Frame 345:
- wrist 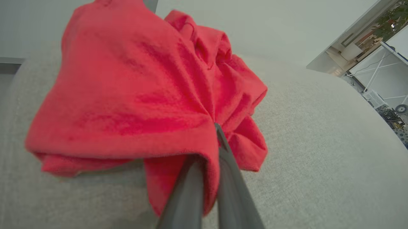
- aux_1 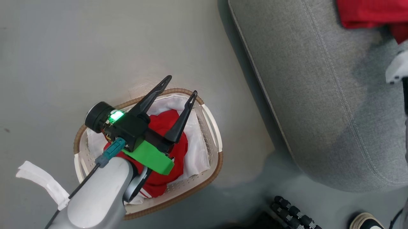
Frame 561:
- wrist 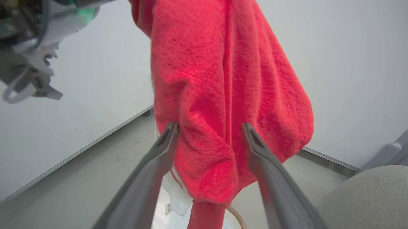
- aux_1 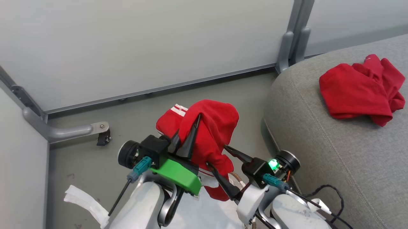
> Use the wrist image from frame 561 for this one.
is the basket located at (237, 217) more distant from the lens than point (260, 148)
Yep
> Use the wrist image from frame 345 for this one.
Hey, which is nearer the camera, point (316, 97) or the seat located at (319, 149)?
seat located at (319, 149)
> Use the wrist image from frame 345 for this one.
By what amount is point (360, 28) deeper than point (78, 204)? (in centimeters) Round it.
298
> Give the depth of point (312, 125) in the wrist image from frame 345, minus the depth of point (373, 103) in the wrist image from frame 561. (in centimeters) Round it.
-19
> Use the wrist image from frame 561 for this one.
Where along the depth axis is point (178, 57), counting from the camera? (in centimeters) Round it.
10
